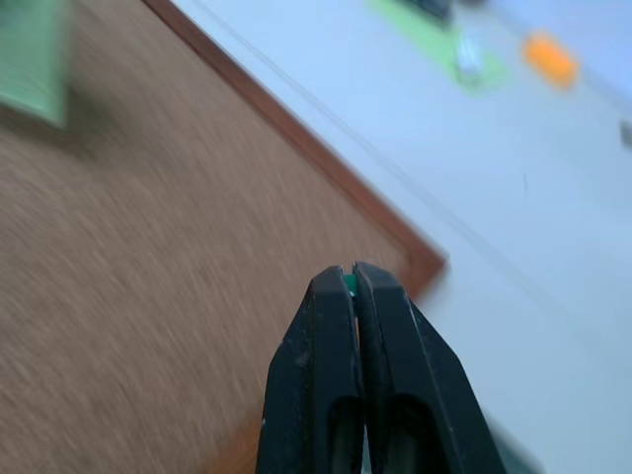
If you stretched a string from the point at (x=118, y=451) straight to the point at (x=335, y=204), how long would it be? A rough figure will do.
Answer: A straight line from the point at (x=118, y=451) to the point at (x=335, y=204) would be 15cm long.
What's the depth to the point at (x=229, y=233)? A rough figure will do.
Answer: The range from the camera to the point at (x=229, y=233) is 18cm.
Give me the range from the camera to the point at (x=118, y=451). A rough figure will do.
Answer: The depth of the point at (x=118, y=451) is 12cm.
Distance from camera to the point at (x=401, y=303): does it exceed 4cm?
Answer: yes
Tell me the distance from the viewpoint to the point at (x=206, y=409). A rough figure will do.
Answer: The depth of the point at (x=206, y=409) is 14cm.
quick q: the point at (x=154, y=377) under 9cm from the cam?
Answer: no
